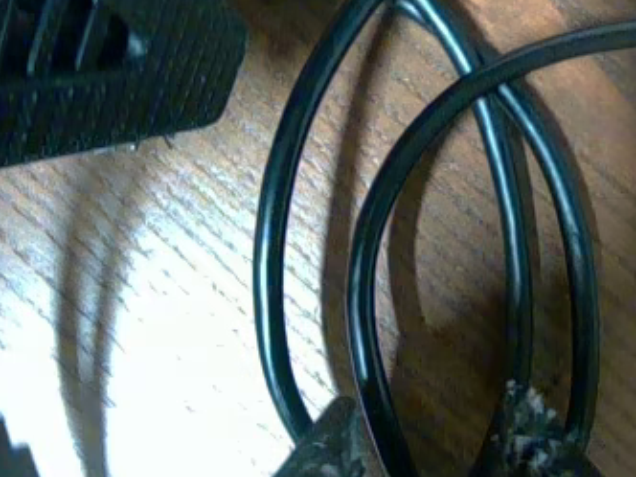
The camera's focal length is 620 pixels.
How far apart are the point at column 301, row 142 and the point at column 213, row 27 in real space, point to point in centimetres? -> 3.2 centimeters
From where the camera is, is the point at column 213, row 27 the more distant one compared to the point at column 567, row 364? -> no
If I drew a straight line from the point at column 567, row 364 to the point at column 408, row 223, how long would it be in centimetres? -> 3.9 centimeters
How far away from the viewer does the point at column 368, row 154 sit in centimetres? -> 11.2 centimeters
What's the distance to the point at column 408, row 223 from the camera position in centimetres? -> 11.1 centimeters
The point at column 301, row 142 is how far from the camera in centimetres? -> 10.8 centimeters
